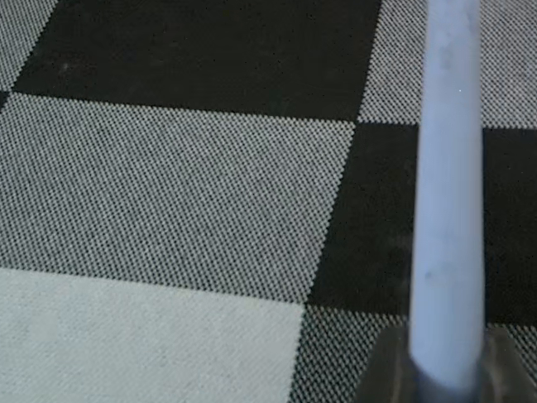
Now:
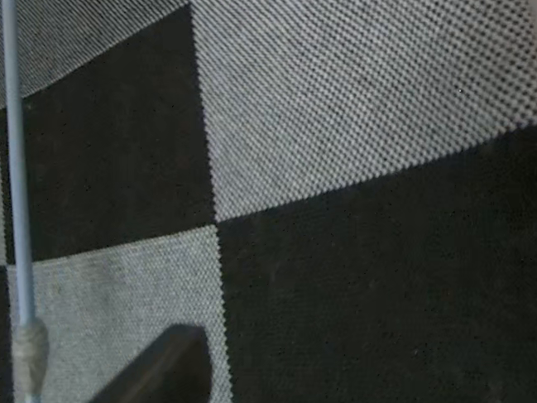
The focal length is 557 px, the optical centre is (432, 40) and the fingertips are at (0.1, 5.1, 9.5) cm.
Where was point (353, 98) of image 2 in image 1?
[513, 82]
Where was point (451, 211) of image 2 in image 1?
out of view
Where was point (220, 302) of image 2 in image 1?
[338, 176]
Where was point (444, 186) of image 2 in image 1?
out of view
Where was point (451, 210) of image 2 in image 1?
out of view
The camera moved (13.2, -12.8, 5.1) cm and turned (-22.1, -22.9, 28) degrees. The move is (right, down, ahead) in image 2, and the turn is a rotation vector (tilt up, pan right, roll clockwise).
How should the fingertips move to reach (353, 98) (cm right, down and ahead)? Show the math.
In image 1: (513, 82)
Lens distortion: small
With the camera's turn undone = (513, 82) rotated by (22.1, 22.9, -28) degrees = (730, -262)
Disparity in x = 730 - 353 = 377 px
Pixels from centre = 730 - 432 = 298 px
Depth = (focal length × move right - pixels from centre × move ahead) / disparity = (557 × 13.2 - 298 × 5.1) / 377 = (7352.4 - 1519.8) / 377 = 5832.6 / 377 = 15.5 cm
Right of the camera = (x - centre x) × depth / focal length = (353 - 432) × 15.5 / 557 = -2.2 cm
Down from the camera = (y - centre y) × depth / focal length = (98 - 40) × 15.5 / 557 = 1.6 cm
From the fingertips = (right, down, depth) - fingertips = (-2.2, 1.6, 15.5) - (0.1, 5.1, 9.5) = (-2.3, -3.5, 6.0) cm
Between the fingers? no
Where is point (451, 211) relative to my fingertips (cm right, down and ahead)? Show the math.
In image 1: out of view, so can't triangulate
Depth by eye ≈ 13.3 cm
Right of the camera ≈ 0.4 cm
Down from the camera ≈ 3.8 cm
From the fingertips = (right, down, depth) - fingertips = (0.4, 3.8, 13.3) - (0.1, 5.1, 9.5) = (0.3, -1.3, 3.8) cm
Between the fingers? no
